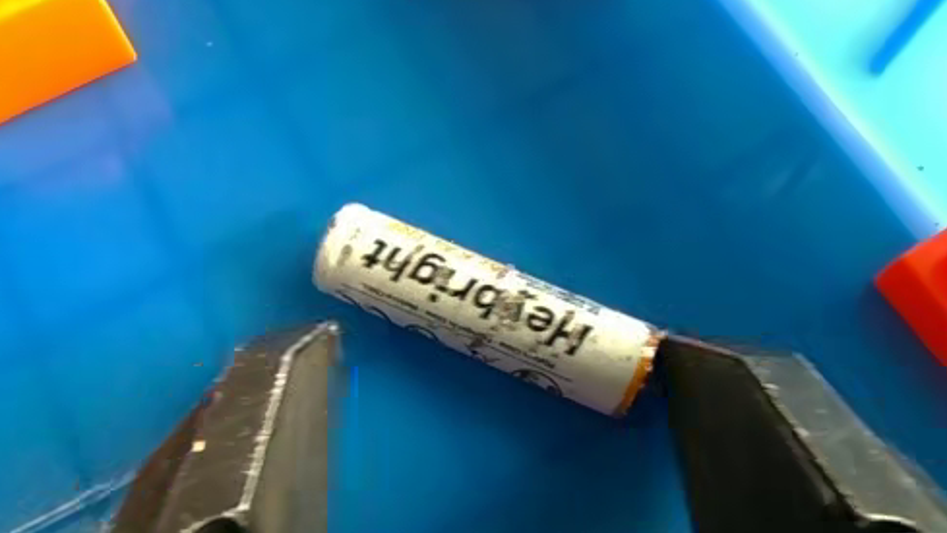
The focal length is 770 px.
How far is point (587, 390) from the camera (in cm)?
10.3
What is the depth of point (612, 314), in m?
0.10
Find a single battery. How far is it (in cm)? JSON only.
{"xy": [487, 322], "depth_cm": 10.4}
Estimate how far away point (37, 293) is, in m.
0.12
